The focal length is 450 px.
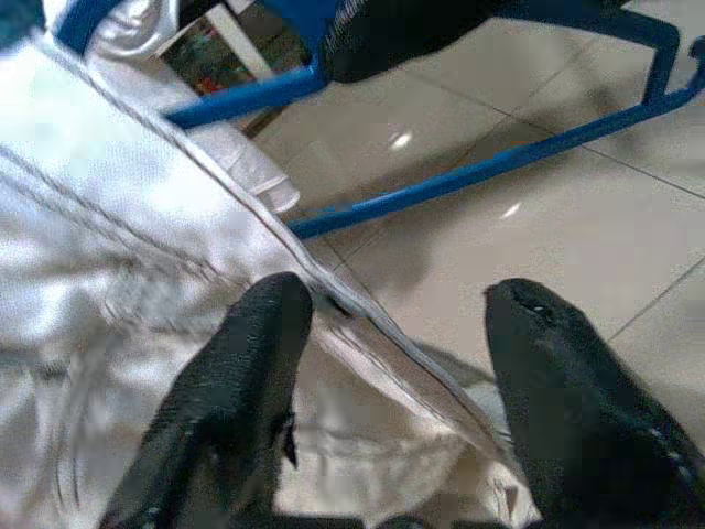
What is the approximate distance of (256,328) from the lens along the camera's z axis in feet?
0.25

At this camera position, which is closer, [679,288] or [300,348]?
[300,348]

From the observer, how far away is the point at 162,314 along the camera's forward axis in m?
0.11

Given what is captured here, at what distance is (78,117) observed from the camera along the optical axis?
9.1 centimetres

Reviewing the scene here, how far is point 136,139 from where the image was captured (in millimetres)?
93

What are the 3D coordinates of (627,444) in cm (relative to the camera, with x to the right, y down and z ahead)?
(3.7, 2.4, 5.9)

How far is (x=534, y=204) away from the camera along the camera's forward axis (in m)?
0.91

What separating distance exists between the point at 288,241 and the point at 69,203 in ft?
0.16

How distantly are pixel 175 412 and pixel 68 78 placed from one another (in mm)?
76

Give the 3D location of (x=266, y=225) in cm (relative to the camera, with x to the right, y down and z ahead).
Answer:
(-2.1, -1.0, 10.3)

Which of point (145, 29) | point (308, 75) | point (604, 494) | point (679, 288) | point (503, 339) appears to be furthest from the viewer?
point (679, 288)

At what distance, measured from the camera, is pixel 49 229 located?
0.329ft

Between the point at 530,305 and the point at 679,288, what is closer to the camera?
the point at 530,305

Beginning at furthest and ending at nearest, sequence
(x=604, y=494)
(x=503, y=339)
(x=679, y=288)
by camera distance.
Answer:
(x=679, y=288), (x=503, y=339), (x=604, y=494)

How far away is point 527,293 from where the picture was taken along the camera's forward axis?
0.09 m

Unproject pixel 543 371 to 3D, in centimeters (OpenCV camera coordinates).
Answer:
(3.1, 1.7, 7.2)

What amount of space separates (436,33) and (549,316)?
79mm

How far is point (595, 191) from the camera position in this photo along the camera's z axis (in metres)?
0.89

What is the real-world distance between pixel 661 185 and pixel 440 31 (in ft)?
3.10

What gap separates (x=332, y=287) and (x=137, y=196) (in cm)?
4.7

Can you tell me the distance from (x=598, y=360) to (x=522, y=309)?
0.059ft

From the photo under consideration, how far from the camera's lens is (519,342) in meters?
0.08

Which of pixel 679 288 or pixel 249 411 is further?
pixel 679 288
